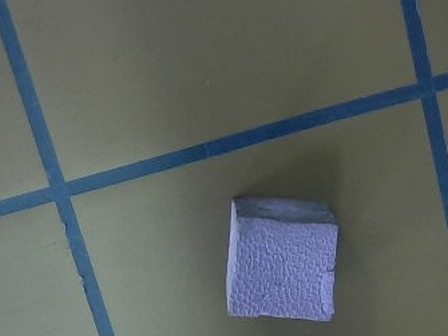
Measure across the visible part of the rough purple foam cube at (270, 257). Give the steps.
True size ≈ 5.8 cm
Endpoints: (229, 255), (334, 261)
Apparent size = √((334 − 229)² + (261 − 255)²) = 105 px
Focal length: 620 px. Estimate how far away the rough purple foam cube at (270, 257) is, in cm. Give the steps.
Distance = focal length × true size / apparent size = 620 × 5.8 / 105 = 34.2 cm
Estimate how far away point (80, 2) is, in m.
0.371
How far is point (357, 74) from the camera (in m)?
0.380
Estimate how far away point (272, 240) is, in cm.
33.6
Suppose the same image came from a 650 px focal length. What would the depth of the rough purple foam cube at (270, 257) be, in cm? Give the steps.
Distance = focal length × true size / apparent size = 650 × 5.8 / 105 = 35.9 cm
